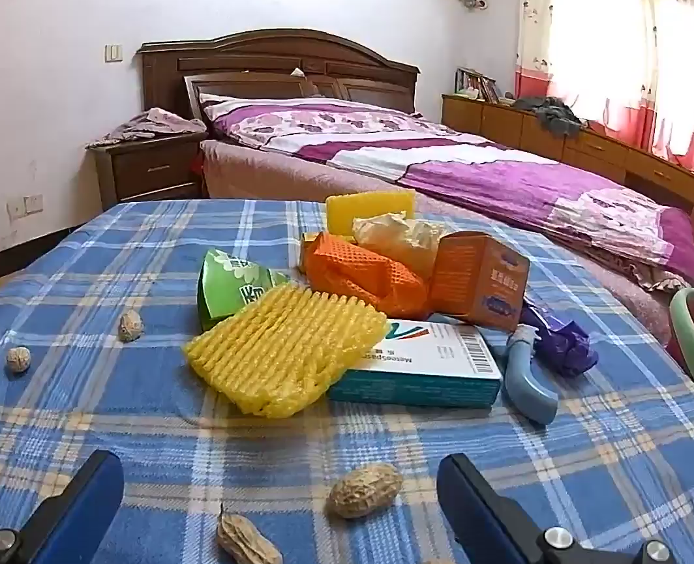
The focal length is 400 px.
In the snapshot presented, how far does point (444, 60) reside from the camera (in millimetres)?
3190

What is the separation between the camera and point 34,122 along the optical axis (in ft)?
4.25

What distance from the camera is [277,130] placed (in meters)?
1.66

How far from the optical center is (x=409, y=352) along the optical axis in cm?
19.7

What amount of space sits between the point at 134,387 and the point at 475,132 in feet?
11.70

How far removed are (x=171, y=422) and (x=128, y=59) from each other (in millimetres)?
2011

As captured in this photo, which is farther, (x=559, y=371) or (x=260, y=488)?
(x=559, y=371)

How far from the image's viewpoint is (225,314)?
21.9 centimetres

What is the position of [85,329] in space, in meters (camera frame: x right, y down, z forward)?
(-0.164, 0.026, 0.214)

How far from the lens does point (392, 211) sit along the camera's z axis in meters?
0.34

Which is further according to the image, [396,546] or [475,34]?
[475,34]

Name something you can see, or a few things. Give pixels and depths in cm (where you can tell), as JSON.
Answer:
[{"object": "orange mesh net", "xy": [362, 270]}, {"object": "orange carton", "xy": [480, 280], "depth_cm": 21.9}, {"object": "crumpled purple wrapper", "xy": [565, 339], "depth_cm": 22.2}, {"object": "blue plaid cloth-covered tabletop", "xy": [92, 277], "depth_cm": 27.5}, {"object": "yellow foam fruit net", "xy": [284, 355]}, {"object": "green snack wrapper", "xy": [232, 290], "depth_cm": 23.2}]

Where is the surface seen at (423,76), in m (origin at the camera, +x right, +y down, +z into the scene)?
(0.703, -1.759, 3.072)

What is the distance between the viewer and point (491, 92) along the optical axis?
3.20 meters

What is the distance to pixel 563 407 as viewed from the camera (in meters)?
0.20

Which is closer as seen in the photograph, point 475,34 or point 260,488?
point 260,488

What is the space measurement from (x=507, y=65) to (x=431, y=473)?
3936 millimetres

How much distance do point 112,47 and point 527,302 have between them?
2.02 meters
